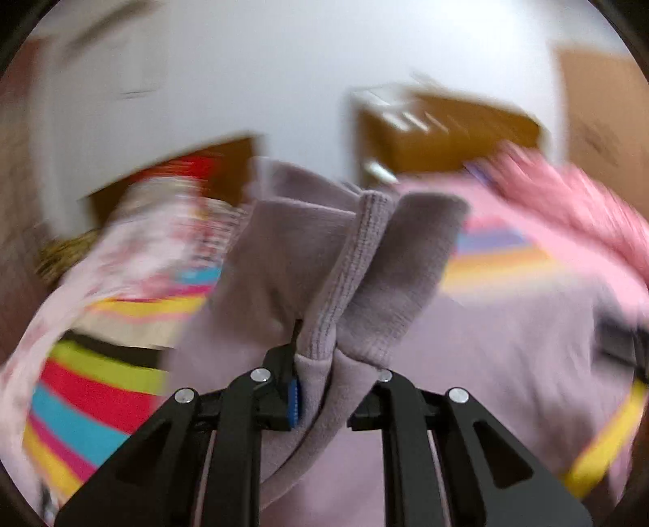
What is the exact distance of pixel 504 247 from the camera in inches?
16.93

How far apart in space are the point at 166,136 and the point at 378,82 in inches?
52.57

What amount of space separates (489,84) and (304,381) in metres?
2.202

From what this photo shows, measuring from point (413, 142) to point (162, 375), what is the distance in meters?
1.504

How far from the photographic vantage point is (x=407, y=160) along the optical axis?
129.8 centimetres

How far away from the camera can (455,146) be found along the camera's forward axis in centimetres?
127.4

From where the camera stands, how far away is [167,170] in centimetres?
114.2

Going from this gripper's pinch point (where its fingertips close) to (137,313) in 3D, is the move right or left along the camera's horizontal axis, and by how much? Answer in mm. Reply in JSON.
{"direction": "left", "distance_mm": 346}

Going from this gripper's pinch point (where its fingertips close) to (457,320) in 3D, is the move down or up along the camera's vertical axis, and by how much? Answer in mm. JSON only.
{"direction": "down", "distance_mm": 33}

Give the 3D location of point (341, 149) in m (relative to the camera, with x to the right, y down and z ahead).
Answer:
(0.111, -0.709, 1.398)

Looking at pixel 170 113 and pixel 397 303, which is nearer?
pixel 397 303

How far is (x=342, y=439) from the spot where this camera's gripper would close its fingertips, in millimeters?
125

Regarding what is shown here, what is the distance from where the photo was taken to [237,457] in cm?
4.4

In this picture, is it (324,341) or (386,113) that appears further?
(386,113)

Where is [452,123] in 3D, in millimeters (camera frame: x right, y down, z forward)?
(813, -899, 1236)

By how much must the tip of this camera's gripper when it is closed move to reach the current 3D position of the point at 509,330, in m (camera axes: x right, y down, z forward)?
(0.236, 0.046, 0.116)

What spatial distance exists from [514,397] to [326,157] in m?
1.483

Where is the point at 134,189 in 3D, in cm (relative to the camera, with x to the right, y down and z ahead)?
(-105.9, -43.6, 106.1)

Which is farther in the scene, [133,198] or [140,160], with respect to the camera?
[140,160]

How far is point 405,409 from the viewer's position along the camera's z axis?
2.41 inches

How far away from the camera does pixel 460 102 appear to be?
3.956 ft

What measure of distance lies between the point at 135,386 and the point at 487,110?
2.123 meters

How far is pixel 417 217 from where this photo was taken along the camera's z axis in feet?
0.304

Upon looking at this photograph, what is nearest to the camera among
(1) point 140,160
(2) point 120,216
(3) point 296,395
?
(3) point 296,395

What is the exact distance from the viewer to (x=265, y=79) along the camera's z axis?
3.665 ft

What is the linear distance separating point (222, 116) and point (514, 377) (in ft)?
5.298

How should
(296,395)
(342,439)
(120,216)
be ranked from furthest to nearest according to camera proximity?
(120,216) > (342,439) > (296,395)
